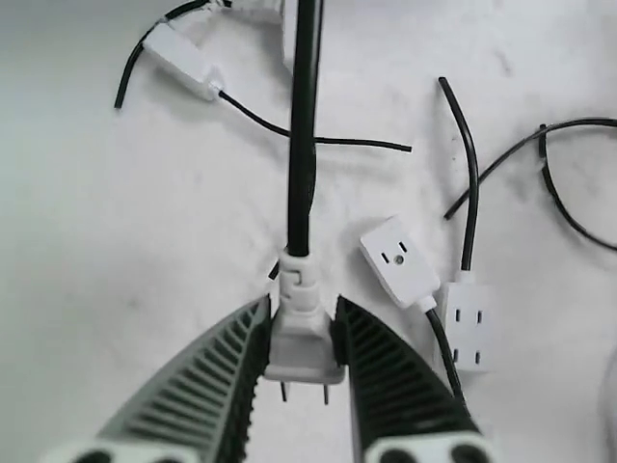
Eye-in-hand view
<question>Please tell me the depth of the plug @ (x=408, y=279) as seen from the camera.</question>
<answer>26.2 centimeters</answer>
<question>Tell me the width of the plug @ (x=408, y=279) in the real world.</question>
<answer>3.0 centimeters</answer>
